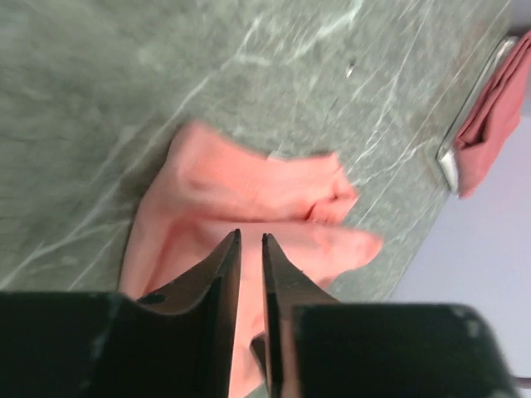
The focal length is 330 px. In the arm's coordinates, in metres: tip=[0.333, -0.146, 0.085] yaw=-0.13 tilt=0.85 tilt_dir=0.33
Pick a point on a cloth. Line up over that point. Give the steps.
Cloth: at (214, 188)
Where the gripper would land: (179, 193)
Gap right in the picture ≈ 0.025 m
Gap up in the picture ≈ -0.007 m
Picture right, in the arm's axes = (cos(yaw), sin(yaw)) = (cos(-0.13), sin(-0.13)) = (0.992, -0.130)
Picture up, in the arm's axes = (-sin(yaw), cos(yaw)) = (0.130, 0.992)
Move = gap right × picture right + gap up × picture up = 0.025 × (0.992, -0.130) + (-0.007) × (0.130, 0.992) = (0.024, -0.010) m
Target = tip + move = (0.333, -0.146) + (0.024, -0.010) = (0.357, -0.156) m
Distance to move = √(0.024² + (-0.010)²) = 0.026 m
Lined up already (within 0.02 m)? 0.026 ≥ 0.02, so no
